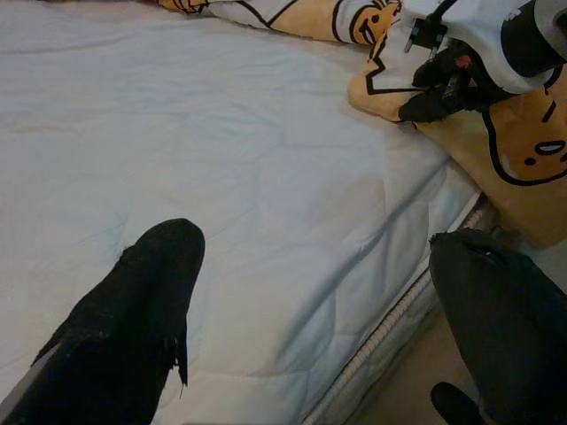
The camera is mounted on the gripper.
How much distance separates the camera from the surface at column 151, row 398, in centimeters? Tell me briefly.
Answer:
The distance between the lens and the surface at column 151, row 398 is 7.0 cm.
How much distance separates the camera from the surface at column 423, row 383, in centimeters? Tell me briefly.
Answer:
The distance between the lens and the surface at column 423, row 383 is 81.4 cm.
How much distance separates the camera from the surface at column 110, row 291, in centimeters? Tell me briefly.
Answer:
The distance between the lens and the surface at column 110, row 291 is 6.6 cm.
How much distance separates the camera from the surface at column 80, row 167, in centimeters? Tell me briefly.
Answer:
The distance between the lens and the surface at column 80, row 167 is 39.2 cm.
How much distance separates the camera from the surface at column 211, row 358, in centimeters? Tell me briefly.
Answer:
The distance between the lens and the surface at column 211, row 358 is 26.7 cm.
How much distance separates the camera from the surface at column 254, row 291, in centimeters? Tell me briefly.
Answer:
The distance between the lens and the surface at column 254, row 291 is 29.1 cm.
